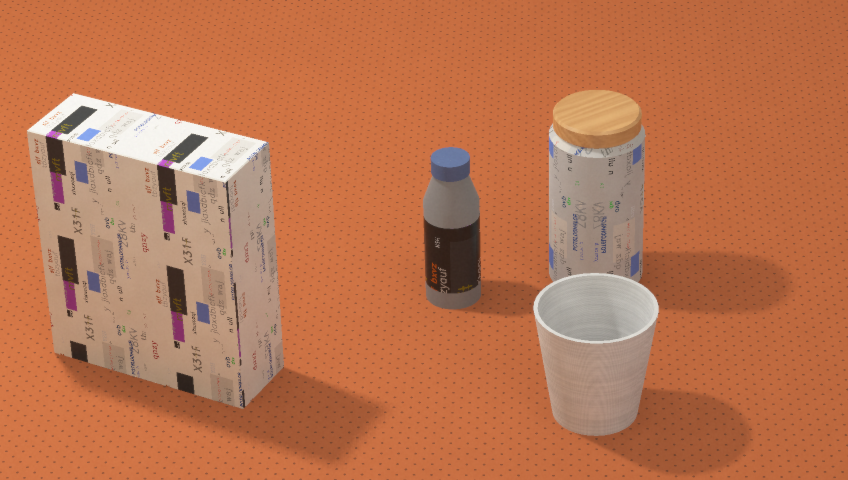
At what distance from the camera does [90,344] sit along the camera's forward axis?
79.49 inches

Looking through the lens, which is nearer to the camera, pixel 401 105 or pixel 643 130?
pixel 643 130

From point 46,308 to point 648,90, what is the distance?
59.4cm

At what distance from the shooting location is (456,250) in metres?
2.050

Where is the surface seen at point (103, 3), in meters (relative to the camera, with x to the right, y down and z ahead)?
(-0.305, -0.225, 2.530)

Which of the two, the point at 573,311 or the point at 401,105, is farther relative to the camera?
the point at 401,105

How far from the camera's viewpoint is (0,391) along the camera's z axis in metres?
2.003

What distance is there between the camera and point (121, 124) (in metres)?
1.939

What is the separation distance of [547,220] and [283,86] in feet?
1.072

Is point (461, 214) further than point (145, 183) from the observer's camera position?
Yes

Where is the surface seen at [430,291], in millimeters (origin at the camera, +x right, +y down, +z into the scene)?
(5, 40, 2082)

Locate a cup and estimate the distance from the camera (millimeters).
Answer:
[595, 349], 1880 millimeters

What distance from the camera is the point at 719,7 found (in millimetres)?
2490

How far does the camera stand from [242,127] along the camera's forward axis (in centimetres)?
232.6

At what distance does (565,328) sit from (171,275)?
292 mm

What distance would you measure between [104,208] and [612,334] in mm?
385

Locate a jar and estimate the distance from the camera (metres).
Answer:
(596, 186), 2.023 metres

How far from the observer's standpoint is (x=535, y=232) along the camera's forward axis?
7.121 feet

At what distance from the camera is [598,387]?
190.5 cm
